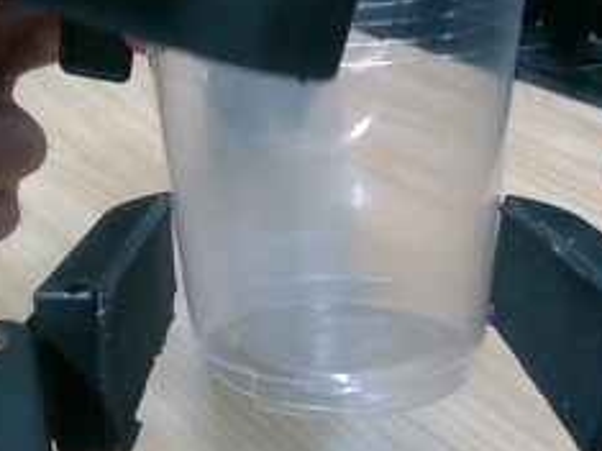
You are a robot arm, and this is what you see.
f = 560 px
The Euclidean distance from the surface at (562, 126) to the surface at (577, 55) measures 56 inches.
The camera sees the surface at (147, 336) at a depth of 4 inches.
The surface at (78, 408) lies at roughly 3 inches from the camera.
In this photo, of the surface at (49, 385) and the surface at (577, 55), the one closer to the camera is the surface at (49, 385).
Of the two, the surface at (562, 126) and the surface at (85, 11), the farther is the surface at (562, 126).
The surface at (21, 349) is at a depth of 3 inches.
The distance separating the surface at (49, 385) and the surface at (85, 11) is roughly 2 inches.
